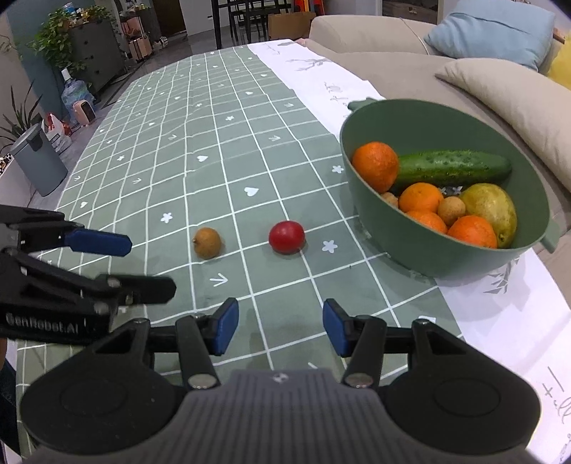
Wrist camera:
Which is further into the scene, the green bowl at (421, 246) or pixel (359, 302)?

Pixel (359, 302).

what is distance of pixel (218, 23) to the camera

219.6 cm.

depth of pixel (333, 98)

40.7 cm.

